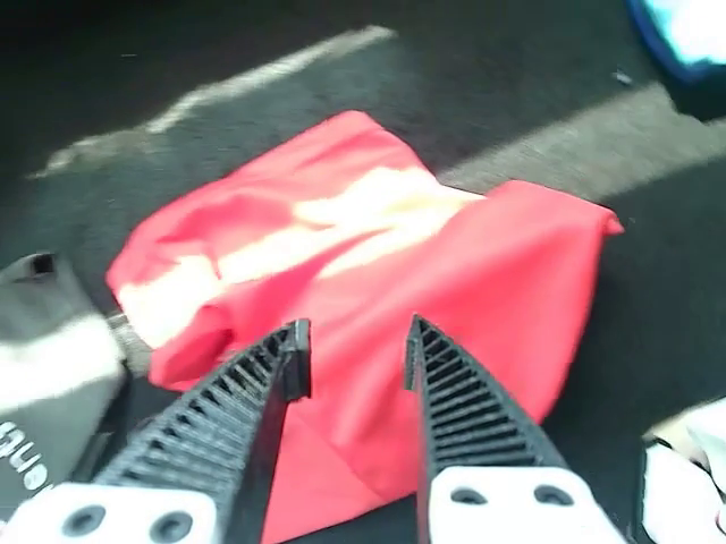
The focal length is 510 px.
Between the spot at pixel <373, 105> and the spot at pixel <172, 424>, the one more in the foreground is the spot at pixel <172, 424>.
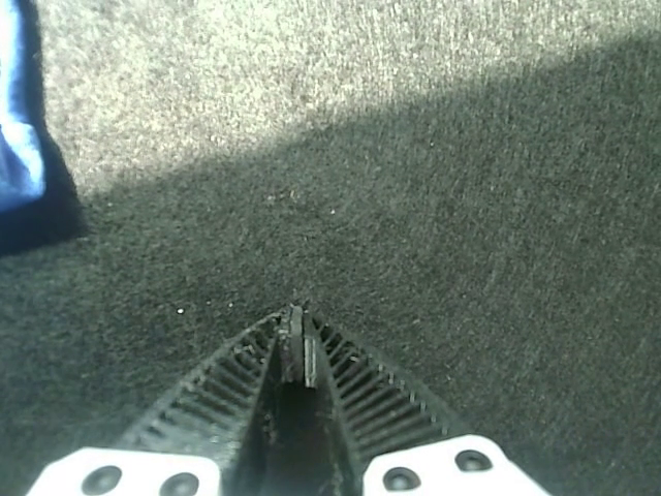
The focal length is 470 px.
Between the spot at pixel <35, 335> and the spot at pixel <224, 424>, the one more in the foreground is the spot at pixel <224, 424>.
